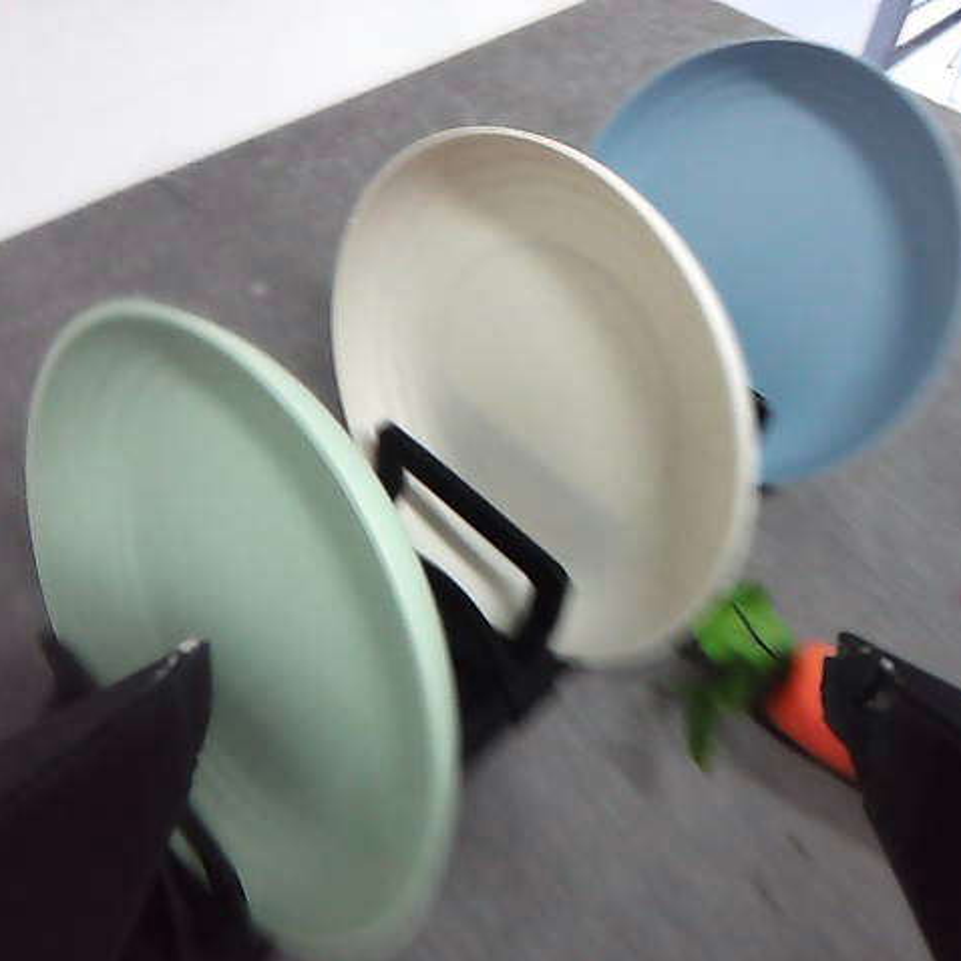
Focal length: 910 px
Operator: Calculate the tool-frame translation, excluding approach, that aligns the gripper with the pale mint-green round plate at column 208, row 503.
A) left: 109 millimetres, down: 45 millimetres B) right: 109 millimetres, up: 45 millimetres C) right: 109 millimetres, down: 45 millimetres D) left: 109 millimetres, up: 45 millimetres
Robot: A) left: 109 millimetres, down: 45 millimetres
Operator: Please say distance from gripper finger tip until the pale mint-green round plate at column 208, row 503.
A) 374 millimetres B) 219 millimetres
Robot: B) 219 millimetres
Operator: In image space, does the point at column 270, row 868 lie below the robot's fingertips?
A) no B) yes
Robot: B) yes
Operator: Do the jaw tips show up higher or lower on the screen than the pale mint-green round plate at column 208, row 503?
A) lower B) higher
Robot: A) lower
